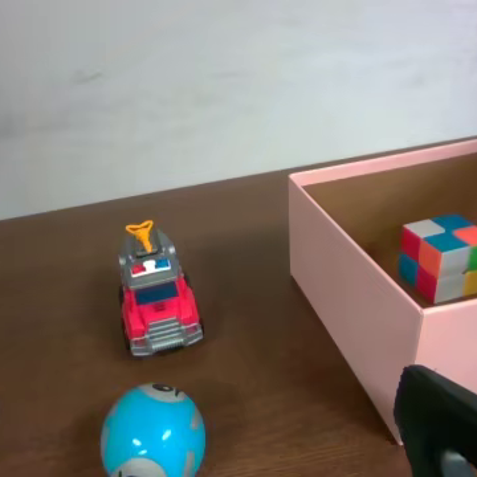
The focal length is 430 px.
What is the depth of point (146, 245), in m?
0.35
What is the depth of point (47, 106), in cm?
55.9
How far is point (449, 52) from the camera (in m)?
0.59
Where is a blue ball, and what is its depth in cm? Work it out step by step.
Pixel: (153, 431)
Opposite edges: (102, 429), (204, 429)
Size in pixels = 204 - 102 = 102 px
True size ≈ 5.7 cm
Depth = focal length · true size / size in pixels = 430 · 5.7 / 102 = 24.0 cm
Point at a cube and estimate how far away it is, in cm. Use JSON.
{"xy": [449, 259], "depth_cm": 33.0}
